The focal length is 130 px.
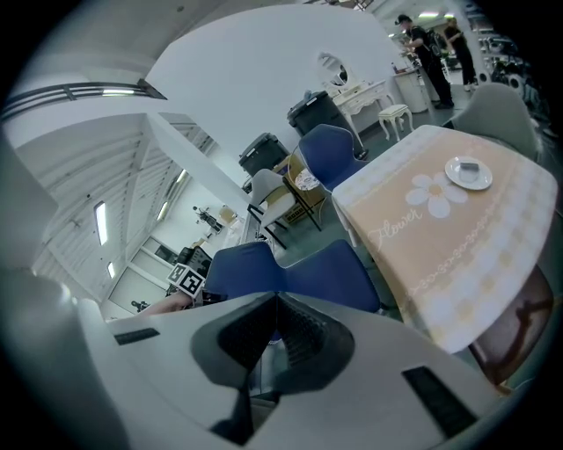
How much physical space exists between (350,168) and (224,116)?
81.31 inches

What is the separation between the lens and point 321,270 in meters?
0.610

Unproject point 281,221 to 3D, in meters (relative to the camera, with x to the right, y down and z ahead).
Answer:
(0.054, -0.095, 1.826)

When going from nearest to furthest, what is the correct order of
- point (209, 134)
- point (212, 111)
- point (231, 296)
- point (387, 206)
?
point (387, 206) → point (231, 296) → point (212, 111) → point (209, 134)

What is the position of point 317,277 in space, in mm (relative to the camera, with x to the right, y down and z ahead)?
(192, 237, 601)

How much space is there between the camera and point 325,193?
160.0 cm

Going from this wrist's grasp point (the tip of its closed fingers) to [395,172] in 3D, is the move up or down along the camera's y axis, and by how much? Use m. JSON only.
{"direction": "up", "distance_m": 0.246}

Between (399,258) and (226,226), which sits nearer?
(399,258)

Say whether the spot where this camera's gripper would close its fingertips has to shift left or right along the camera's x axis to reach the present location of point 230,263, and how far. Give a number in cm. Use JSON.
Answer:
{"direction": "left", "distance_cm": 19.1}

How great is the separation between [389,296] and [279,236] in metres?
1.396

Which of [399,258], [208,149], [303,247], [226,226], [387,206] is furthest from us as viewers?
[226,226]

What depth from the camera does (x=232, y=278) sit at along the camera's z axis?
0.488m

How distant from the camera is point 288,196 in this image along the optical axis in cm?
131.6

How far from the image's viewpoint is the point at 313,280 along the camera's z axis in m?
0.602

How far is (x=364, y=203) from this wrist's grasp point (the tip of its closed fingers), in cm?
42.5

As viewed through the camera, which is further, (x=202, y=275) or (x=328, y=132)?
(x=202, y=275)

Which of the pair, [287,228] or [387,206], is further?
[287,228]

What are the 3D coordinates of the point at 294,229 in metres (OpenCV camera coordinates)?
(0.217, 0.025, 1.673)

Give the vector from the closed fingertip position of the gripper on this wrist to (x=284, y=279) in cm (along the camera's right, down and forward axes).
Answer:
(4.7, 22.2, 58.0)

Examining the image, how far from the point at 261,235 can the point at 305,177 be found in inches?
44.96

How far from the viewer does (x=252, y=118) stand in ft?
5.585

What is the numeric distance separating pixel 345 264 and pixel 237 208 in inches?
58.12

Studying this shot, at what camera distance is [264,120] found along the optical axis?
173.0 centimetres

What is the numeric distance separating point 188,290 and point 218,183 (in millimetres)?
1494

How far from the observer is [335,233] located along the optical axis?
119.6cm

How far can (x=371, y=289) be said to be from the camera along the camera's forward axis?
15.92 inches

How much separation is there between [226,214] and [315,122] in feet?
14.212
